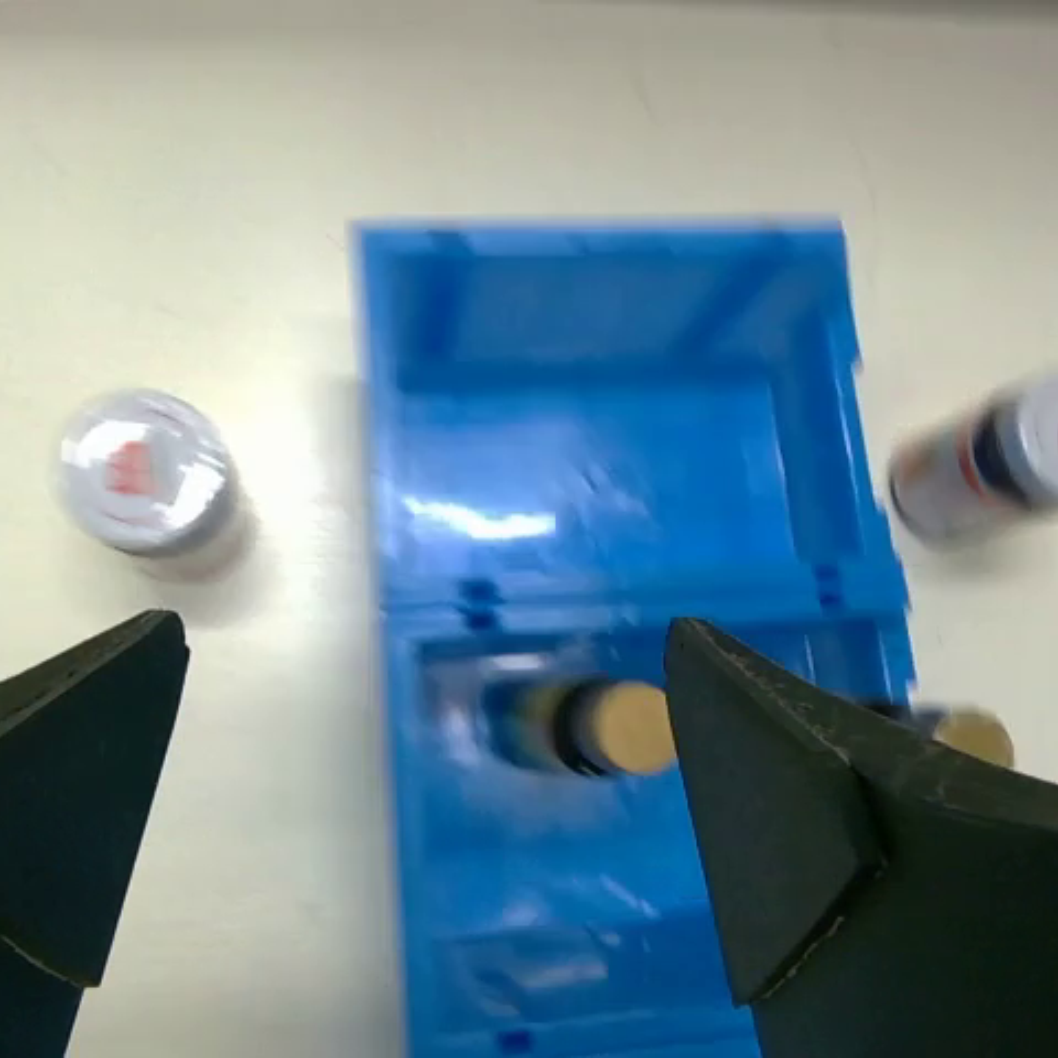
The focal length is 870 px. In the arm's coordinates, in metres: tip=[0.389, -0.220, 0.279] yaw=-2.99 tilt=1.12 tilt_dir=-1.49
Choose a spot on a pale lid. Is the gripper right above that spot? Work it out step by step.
Pale lid: pixel (146, 468)
Where the gripper would land: (362, 702)
Error right in the picture ~ -0.088 m
Error up in the picture ~ 0.081 m
Picture right, in the arm's axes = (cos(yaw), sin(yaw)) = (cos(-2.99), sin(-2.99)) = (-0.989, -0.151)
Picture up, in the arm's axes = (-sin(yaw), cos(yaw)) = (0.151, -0.989)
Move = error right * picture right + error up * picture up = -0.088 * (-0.989, -0.151) + 0.081 * (0.151, -0.989) = (0.099, -0.067) m
New position = tip + move = (0.389, -0.220) + (0.099, -0.067) = (0.488, -0.287) m
Length of the move = sqrt(0.099**2 + (-0.067)**2) = 0.120 m
Lined up (within 0.02 m)? 0.120 >= 0.02, so no
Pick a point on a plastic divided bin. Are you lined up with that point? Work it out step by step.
Plastic divided bin: pixel (616, 446)
Where the gripper would land: (362, 702)
Error right in the picture ~ 0.126 m
Error up in the picture ~ 0.130 m
Picture right, in the arm's axes = (cos(yaw), sin(yaw)) = (cos(-2.99), sin(-2.99)) = (-0.989, -0.151)
Picture up, in the arm's axes = (-sin(yaw), cos(yaw)) = (0.151, -0.989)
Move = error right * picture right + error up * picture up = 0.126 * (-0.989, -0.151) + 0.130 * (0.151, -0.989) = (-0.105, -0.148) m
New position = tip + move = (0.389, -0.220) + (-0.105, -0.148) = (0.284, -0.368) m
Length of the move = sqrt((-0.105)**2 + (-0.148)**2) = 0.181 m
Lined up (within 0.02 m)? 0.181 >= 0.02, so no
